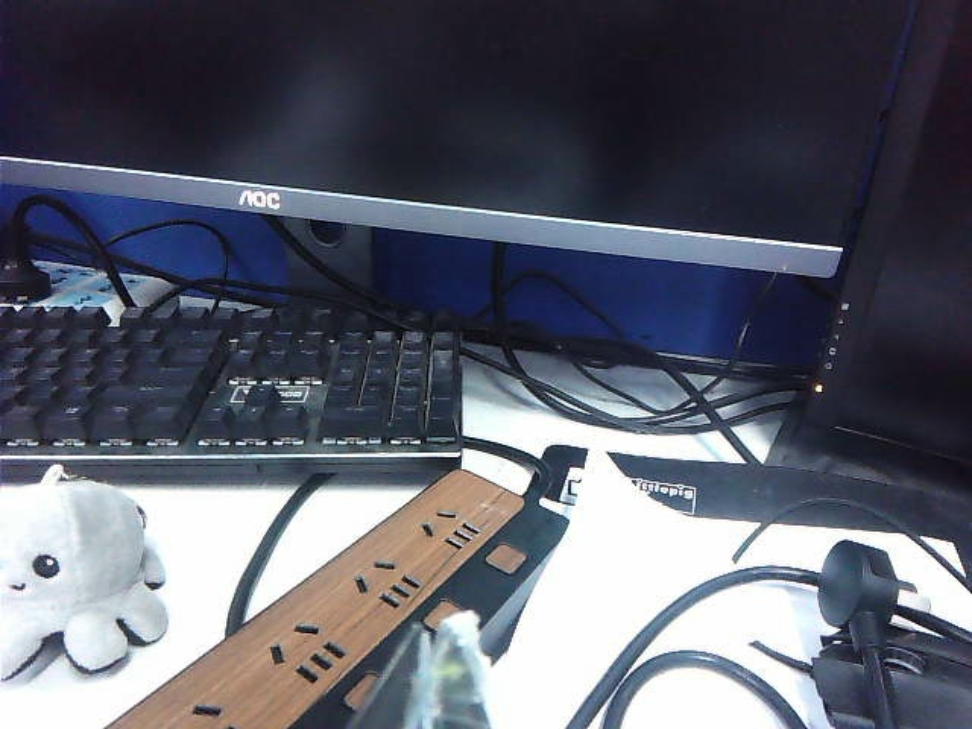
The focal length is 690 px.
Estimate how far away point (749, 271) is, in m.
0.527
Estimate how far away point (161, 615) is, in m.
0.292
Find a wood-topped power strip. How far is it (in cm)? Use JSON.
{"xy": [351, 609], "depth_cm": 26.4}
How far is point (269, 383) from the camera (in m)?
0.401
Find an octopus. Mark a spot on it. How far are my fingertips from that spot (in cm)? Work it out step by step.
Where the fingertips would meet: at (430, 631), depth ≈ 9.6 cm
Octopus: at (69, 583), depth ≈ 26.3 cm
Ahead = object depth - fingertip depth = 26.3 - 9.6 = 16.7 cm
Right of the fingertips ≈ -15.3 cm
Down from the fingertips ≈ 4.7 cm
Distance = √(ahead² + right² + down²) = √(16.7² + (-15.3)² + 4.7²) = 23.1 cm
